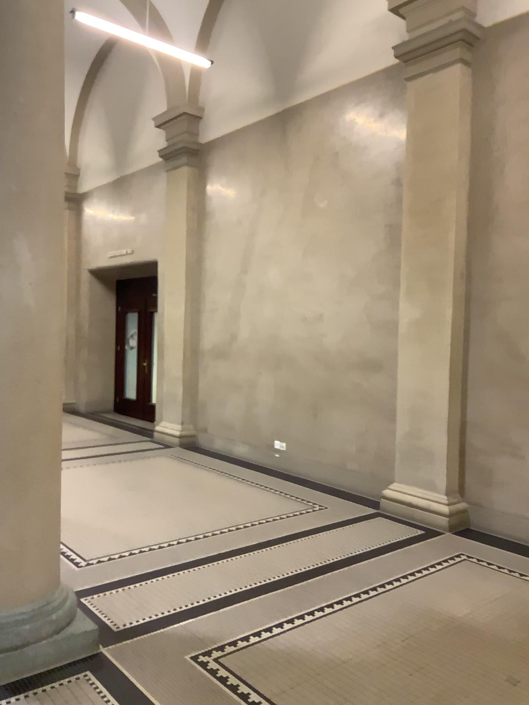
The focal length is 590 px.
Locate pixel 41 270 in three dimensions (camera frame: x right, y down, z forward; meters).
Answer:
(-1.06, -0.36, 2.82)

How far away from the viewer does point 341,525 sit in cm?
496

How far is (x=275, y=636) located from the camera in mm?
3123

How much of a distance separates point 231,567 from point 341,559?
31.3 inches

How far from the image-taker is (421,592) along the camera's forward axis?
3.70 metres

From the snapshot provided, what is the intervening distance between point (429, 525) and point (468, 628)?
1.75 meters

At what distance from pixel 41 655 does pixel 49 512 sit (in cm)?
65

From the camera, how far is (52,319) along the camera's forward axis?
9.45ft

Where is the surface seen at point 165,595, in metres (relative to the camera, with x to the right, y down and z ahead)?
(-0.59, 1.50, 3.55)

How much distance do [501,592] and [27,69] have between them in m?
3.99

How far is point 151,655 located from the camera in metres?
2.91

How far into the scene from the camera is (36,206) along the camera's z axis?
9.15ft

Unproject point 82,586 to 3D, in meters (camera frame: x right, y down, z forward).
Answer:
(-1.11, 1.48, 3.63)

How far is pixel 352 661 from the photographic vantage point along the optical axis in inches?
115

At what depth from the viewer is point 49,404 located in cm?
289

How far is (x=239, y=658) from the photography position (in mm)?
2912
